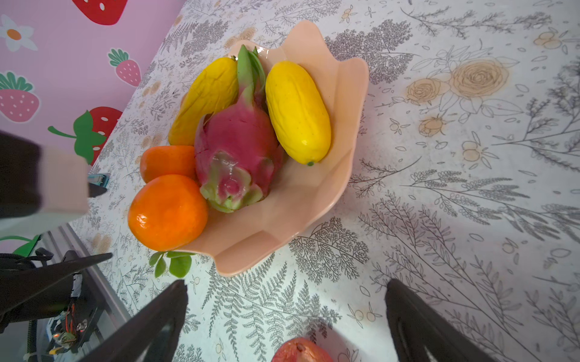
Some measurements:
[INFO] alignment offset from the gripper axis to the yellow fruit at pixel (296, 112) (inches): 0.4 to the right / 2.1 up
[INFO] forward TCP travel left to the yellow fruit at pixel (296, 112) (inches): 4.6
